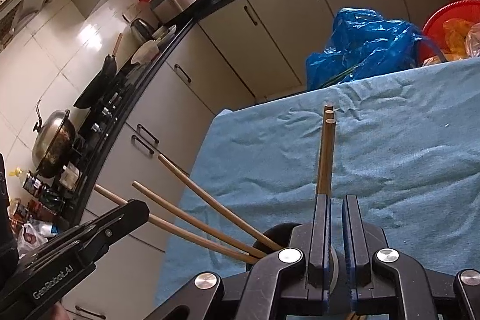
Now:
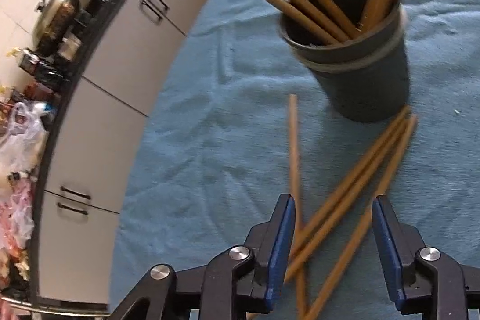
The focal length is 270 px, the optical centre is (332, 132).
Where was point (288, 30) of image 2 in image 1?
hidden
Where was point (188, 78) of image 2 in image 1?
[186, 256]
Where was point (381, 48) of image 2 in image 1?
hidden
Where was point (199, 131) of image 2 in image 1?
hidden
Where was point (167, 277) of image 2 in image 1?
on the gripper
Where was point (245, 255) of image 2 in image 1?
on the gripper
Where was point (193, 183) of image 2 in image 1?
out of view
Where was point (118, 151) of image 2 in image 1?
[126, 277]
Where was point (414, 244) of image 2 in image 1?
on the gripper
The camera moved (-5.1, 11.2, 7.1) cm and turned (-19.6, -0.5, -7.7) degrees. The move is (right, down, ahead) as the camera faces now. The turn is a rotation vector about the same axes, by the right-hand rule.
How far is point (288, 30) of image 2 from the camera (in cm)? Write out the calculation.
Same point in image 1: hidden, so can't triangulate
Depth ≈ 16.7 cm
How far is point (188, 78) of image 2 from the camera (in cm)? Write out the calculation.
Same point in image 1: (186, 256)
Lens distortion: too large to triangulate
Depth ≈ 33.4 cm
